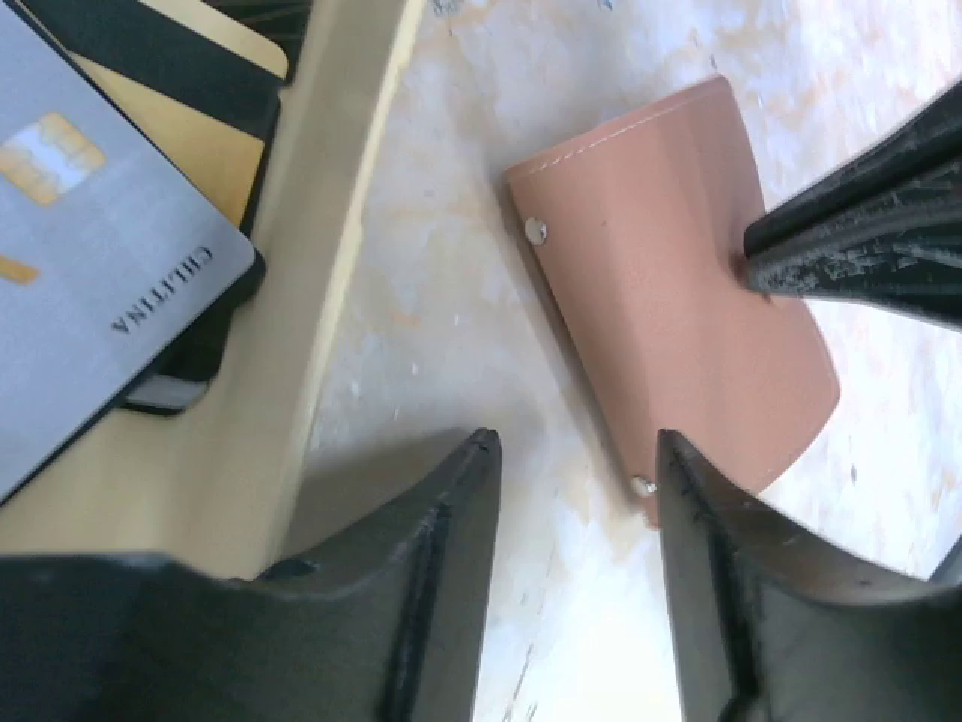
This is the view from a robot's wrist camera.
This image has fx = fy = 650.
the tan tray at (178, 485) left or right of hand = left
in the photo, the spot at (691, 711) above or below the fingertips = below
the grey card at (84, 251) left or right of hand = left
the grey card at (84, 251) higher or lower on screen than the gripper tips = higher
